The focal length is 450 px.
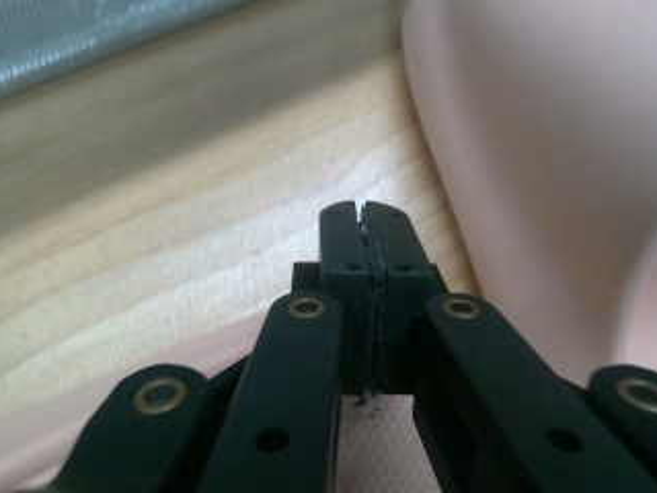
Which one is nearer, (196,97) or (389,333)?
(389,333)

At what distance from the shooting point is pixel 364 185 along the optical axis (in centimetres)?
14.7

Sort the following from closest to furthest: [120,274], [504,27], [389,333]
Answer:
[389,333] < [504,27] < [120,274]

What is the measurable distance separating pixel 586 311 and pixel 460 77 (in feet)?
0.232

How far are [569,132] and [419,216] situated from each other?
58 millimetres

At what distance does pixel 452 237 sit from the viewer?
14.5 cm

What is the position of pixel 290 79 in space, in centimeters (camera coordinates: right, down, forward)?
(-1.3, -5.8, 15.5)

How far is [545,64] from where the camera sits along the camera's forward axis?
10.0cm

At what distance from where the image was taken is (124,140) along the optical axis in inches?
5.64

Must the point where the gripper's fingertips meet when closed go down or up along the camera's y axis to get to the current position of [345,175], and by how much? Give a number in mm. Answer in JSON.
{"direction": "up", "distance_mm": 19}

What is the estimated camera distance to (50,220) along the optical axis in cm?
13.4

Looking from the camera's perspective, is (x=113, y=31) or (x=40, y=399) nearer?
(x=40, y=399)

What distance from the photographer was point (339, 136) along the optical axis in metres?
0.151

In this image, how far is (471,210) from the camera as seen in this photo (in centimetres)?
13.0

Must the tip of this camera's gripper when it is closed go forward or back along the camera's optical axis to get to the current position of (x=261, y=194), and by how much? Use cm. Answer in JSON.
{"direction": "forward", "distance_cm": 3.5}

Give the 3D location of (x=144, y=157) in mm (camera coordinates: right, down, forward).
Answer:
(-59, -29, 142)

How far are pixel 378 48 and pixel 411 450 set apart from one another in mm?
135

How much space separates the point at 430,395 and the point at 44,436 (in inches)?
3.51

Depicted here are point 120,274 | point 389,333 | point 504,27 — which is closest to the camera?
point 389,333

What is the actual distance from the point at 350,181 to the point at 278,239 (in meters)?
0.031

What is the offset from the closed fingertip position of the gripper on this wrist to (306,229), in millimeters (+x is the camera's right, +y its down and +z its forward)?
(-12, -1, 33)

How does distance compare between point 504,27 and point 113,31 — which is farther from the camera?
point 113,31

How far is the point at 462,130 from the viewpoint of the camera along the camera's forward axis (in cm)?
12.8

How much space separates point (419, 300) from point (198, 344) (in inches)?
2.90

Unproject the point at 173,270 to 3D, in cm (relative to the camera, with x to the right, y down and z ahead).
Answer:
(-4.6, 0.7, 13.3)

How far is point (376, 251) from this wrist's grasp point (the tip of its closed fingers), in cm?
1.7

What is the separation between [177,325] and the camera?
0.129 meters
